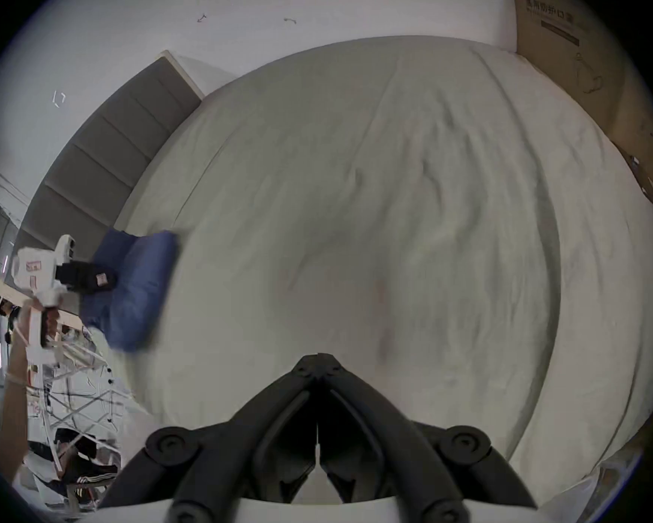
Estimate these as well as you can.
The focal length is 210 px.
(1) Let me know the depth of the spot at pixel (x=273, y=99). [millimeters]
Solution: roughly 369 mm
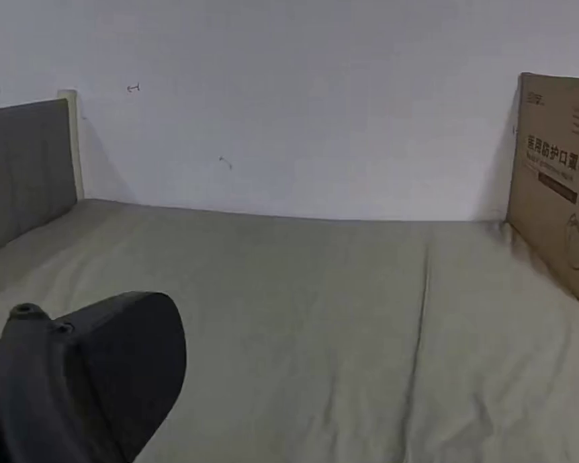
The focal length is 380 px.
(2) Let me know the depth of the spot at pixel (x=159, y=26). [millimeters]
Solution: roughly 1066 mm
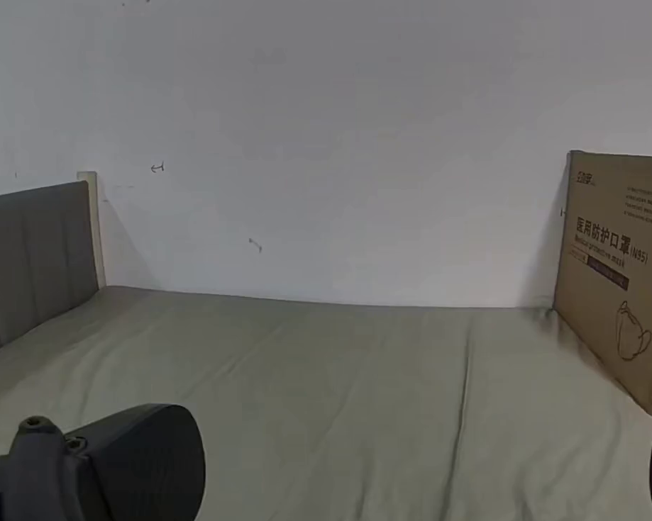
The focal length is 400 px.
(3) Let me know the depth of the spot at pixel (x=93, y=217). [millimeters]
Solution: roughly 1246 mm
